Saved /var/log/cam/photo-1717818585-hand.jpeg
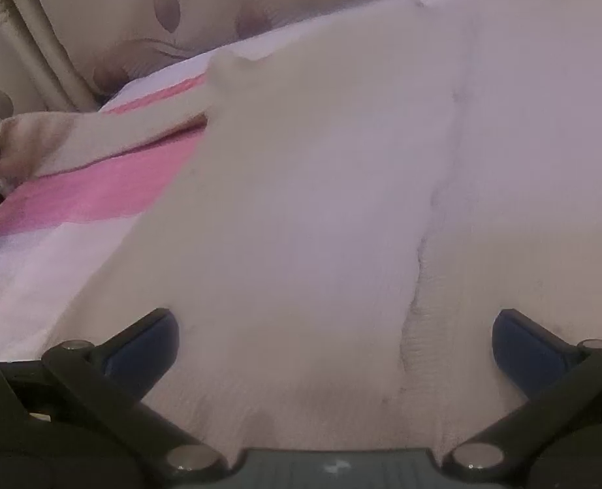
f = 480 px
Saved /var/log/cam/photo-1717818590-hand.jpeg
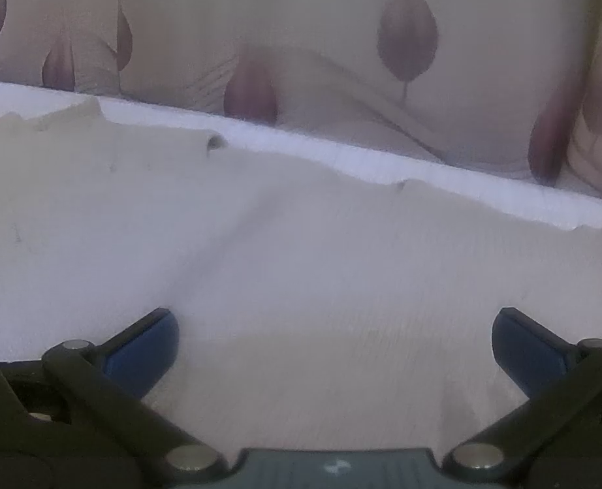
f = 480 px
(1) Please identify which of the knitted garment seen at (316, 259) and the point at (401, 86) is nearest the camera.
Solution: Comparing how far the knitted garment seen at (316, 259) and the point at (401, 86) are from the camera, the nearer is the knitted garment seen at (316, 259).
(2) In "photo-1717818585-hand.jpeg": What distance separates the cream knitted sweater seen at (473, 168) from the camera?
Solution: Looking through the camera, the cream knitted sweater seen at (473, 168) is about 25cm away.
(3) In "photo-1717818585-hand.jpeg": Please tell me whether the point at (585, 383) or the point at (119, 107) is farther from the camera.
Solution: Of the point at (585, 383) and the point at (119, 107), the more distant from the viewpoint is the point at (119, 107).
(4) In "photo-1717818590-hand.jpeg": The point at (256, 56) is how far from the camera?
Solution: From the lens, the point at (256, 56) is about 42cm away.
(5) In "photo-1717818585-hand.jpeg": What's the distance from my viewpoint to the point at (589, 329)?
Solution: The depth at the point at (589, 329) is 15cm.
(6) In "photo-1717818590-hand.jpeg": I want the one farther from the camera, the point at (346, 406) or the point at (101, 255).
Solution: For the point at (346, 406) versus the point at (101, 255), the deeper object is the point at (101, 255).
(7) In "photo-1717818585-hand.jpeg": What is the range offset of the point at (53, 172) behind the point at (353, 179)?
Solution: The additional distance from the camera to the point at (53, 172), beyond the point at (353, 179), is 29cm.
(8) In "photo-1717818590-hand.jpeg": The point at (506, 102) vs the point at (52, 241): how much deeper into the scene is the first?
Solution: Subtracting the depth of the point at (52, 241) from that of the point at (506, 102) gives 14cm.
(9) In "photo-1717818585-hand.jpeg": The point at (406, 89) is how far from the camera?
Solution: Seen from the camera, the point at (406, 89) lies at a depth of 34cm.
